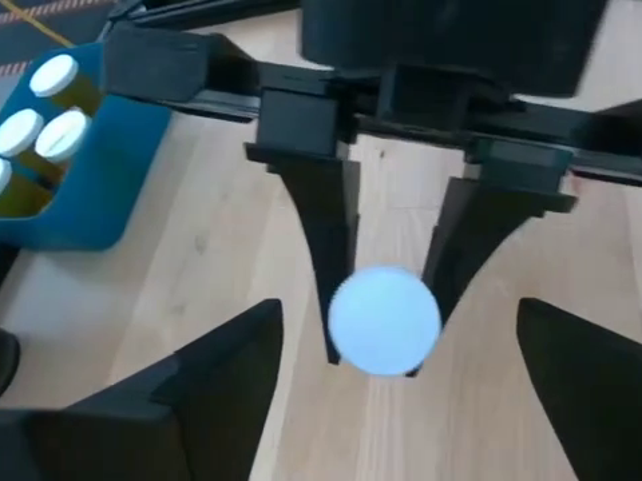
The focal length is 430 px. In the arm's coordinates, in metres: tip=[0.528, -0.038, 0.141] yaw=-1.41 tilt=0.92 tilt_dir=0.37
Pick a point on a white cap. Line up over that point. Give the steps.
White cap: at (384, 311)
Where the gripper would land: (403, 320)
Offset right in the picture: about -0.002 m
Offset up in the picture: about -0.002 m
Picture right, in the arm's axes = (cos(yaw), sin(yaw)) = (cos(-1.41), sin(-1.41)) = (0.160, -0.987)
Picture up, in the arm's axes = (-sin(yaw), cos(yaw)) = (0.987, 0.160)
Move = offset right * picture right + offset up * picture up = -0.002 * (0.160, -0.987) + (-0.002) * (0.987, 0.160) = (-0.002, 0.002) m
Goal = tip + move = (0.528, -0.038) + (-0.002, 0.002) = (0.526, -0.036) m
Distance to move = sqrt((-0.002)^2 + 0.002^2) = 0.003 m
Lined up to begin with (within 0.02 m)? 0.003 < 0.02, so yes
